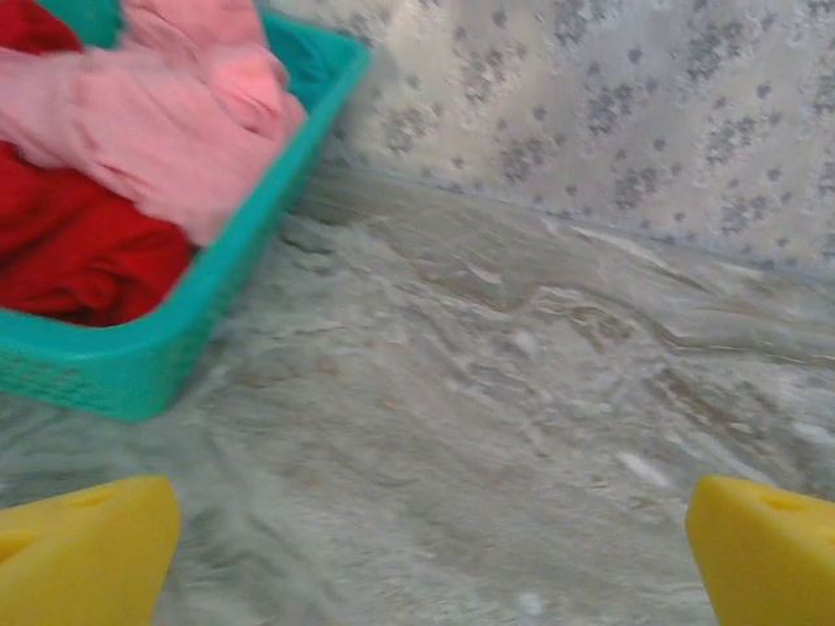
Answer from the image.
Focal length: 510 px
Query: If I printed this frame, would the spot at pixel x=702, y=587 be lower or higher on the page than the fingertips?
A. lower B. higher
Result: A. lower
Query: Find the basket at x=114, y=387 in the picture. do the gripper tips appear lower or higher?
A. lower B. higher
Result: A. lower
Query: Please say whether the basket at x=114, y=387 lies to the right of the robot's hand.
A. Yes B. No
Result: B. No
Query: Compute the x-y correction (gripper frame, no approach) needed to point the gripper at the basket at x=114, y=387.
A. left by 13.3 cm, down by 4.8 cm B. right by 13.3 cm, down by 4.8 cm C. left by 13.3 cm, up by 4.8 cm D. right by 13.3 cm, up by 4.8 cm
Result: A. left by 13.3 cm, down by 4.8 cm
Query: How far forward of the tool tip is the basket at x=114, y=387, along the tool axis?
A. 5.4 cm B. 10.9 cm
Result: B. 10.9 cm
